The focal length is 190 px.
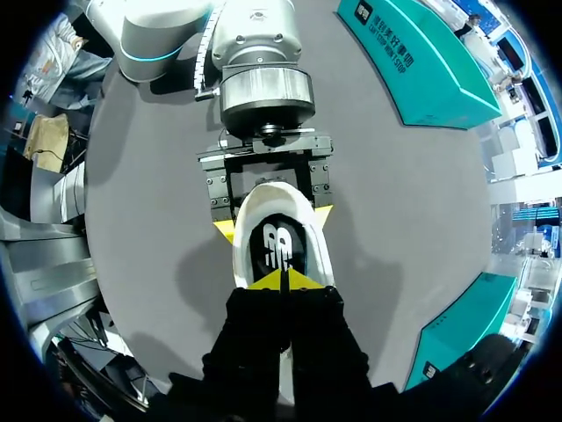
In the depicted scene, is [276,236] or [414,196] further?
[414,196]

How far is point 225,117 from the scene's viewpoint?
4.17 inches

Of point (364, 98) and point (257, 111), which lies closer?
point (257, 111)

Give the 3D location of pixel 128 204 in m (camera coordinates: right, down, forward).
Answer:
(-0.239, 0.002, 0.211)

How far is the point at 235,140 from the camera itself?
0.17m

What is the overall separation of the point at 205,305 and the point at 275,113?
0.25 meters

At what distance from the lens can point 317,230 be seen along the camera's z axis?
0.14m

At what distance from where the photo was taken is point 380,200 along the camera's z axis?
0.810ft

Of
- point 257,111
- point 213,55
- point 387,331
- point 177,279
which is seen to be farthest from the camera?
point 387,331

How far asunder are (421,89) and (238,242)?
1.075 feet

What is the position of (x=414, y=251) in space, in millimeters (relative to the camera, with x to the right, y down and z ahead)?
(216, 80, 248)

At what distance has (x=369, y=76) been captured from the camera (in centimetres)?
26.3

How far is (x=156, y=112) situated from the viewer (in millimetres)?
224

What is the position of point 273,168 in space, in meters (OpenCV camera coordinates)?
(-0.015, -0.044, 0.236)

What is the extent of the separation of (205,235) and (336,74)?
32.6 cm

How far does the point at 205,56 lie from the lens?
5.40 inches

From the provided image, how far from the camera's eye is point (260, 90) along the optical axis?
9.4 centimetres

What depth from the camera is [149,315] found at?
7.91 inches

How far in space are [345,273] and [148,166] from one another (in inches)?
12.73

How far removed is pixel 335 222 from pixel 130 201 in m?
0.30

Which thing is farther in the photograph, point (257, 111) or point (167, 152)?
point (167, 152)

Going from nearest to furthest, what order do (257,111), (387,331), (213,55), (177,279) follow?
(257,111) → (213,55) → (177,279) → (387,331)

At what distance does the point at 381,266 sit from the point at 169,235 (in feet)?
1.00
